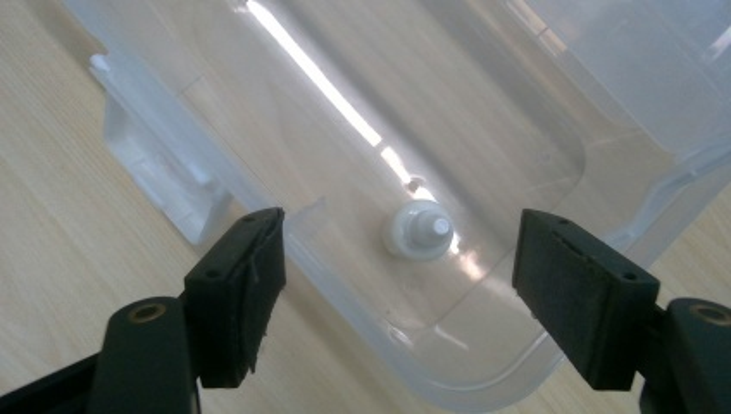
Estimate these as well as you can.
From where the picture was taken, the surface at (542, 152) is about 24.4 centimetres away.
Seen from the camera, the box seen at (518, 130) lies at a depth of 24.4 centimetres.
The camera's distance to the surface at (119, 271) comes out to 21.8 centimetres.
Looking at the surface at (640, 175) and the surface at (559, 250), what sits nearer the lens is the surface at (559, 250).
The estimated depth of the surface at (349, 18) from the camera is 24.4 centimetres.
